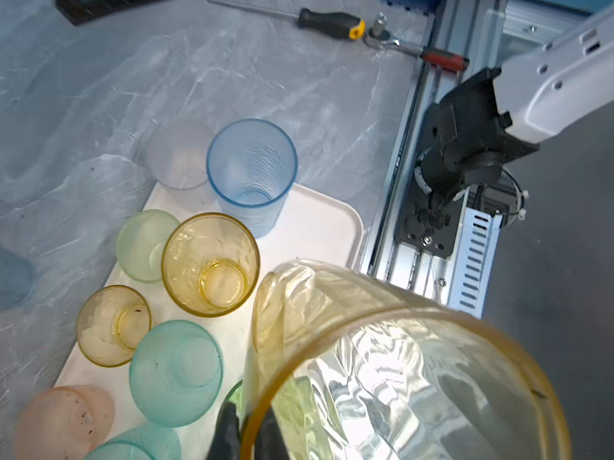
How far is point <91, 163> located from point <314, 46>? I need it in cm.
36.4 cm.
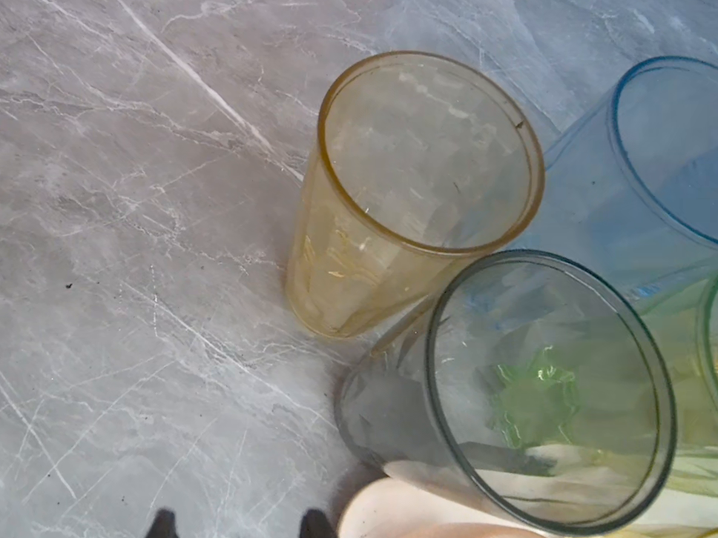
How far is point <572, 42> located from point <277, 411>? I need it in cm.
36.7 cm.
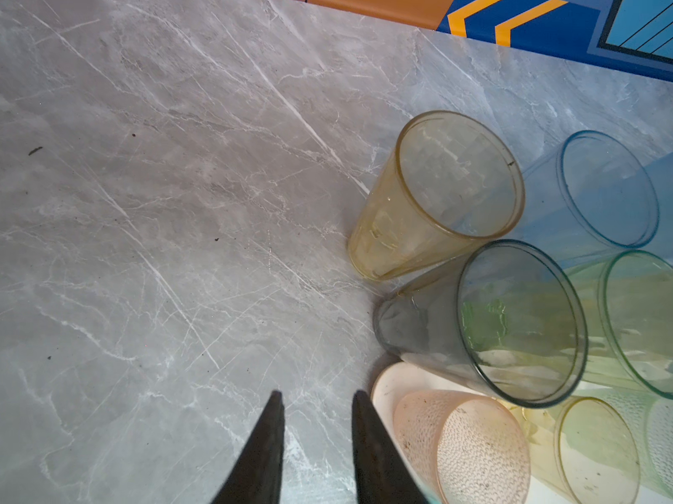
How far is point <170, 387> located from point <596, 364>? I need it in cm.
30.1 cm.
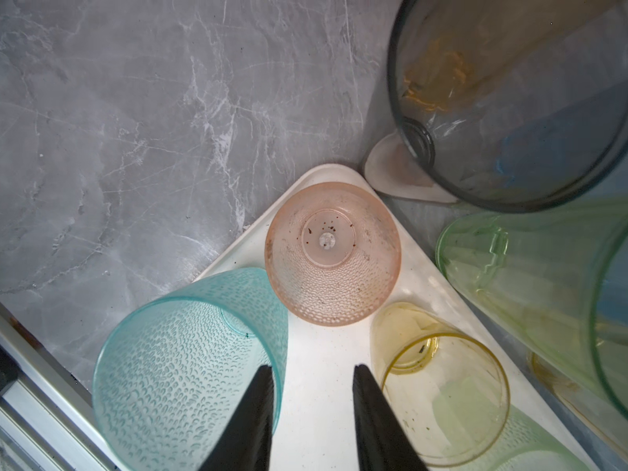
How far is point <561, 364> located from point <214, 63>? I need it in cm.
27.6 cm.
